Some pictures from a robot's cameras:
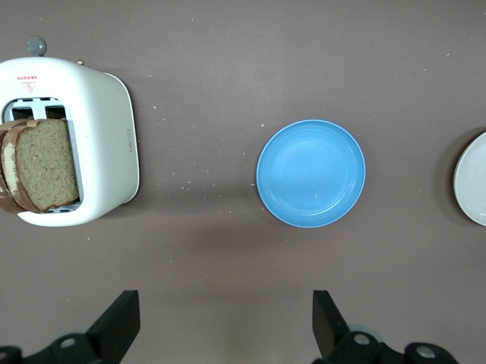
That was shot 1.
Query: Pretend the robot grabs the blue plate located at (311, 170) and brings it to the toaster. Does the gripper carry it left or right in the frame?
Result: left
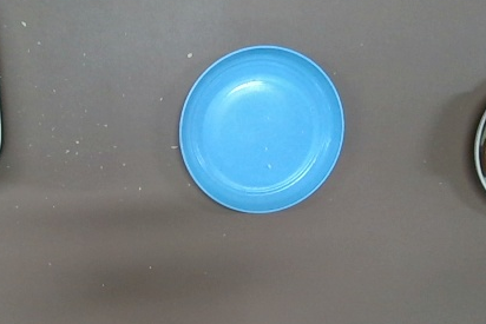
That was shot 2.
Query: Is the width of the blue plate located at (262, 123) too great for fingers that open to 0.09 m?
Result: yes
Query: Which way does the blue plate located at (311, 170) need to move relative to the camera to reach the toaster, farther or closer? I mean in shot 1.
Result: closer
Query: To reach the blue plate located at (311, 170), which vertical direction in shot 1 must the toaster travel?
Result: down
